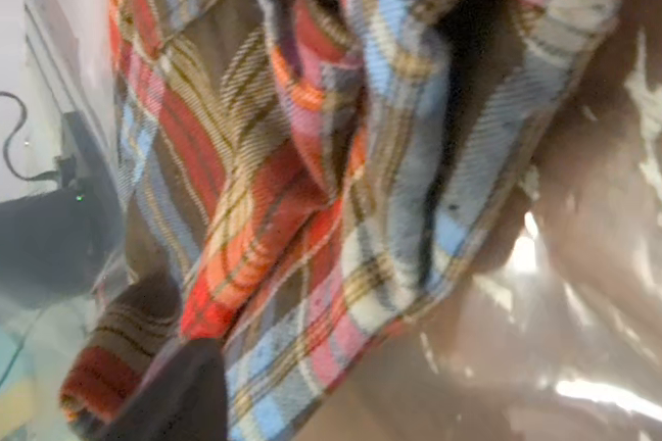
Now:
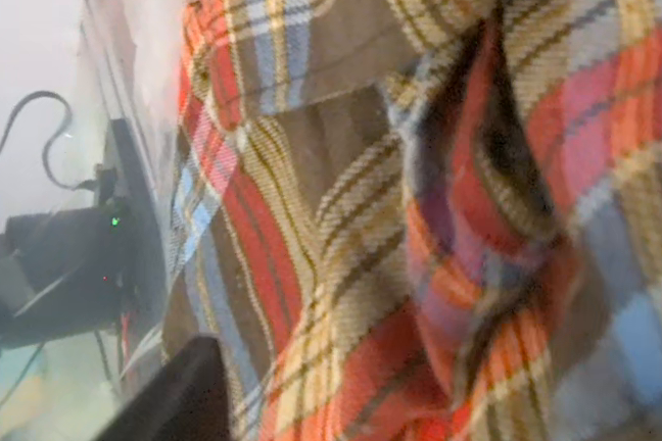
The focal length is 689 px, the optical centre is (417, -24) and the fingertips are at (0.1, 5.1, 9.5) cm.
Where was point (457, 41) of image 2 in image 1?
out of view
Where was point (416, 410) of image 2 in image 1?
[304, 207]
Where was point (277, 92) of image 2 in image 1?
[181, 9]
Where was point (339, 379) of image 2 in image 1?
[250, 204]
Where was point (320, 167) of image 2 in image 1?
[219, 57]
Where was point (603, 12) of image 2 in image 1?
out of view
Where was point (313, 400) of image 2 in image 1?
[234, 228]
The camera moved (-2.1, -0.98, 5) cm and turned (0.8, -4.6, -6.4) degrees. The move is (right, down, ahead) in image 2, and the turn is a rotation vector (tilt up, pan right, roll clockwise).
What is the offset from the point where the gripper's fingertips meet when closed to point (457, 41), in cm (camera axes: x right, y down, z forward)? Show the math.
Match in image 1: out of view, so can't triangulate
Depth ≈ 11.9 cm
Right of the camera = (x − centre x) × depth / focal length = (457 − 417) × 11.9 / 689 = 0.7 cm
Down from the camera = (y − centre y) × depth / focal length = (41 − (-24)) × 11.9 / 689 = 1.1 cm
From the fingertips = (right, down, depth) − fingertips = (0.7, 1.1, 11.9) − (0.1, 5.1, 9.5) = (0.6, -4.0, 2.4) cm
Between the fingers? no
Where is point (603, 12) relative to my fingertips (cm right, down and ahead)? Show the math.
Match in image 1: out of view, so can't triangulate
Depth ≈ 9.2 cm
Right of the camera = (x − centre x) × depth / focal length = (603 − 417) × 9.2 / 689 = 2.5 cm
Down from the camera = (y − centre y) × depth / focal length = (12 − (-24)) × 9.2 / 689 = 0.5 cm
From the fingertips = (right, down, depth) − fingertips = (2.5, 0.5, 9.2) − (0.1, 5.1, 9.5) = (2.4, -4.6, -0.3) cm
Between the fingers? no
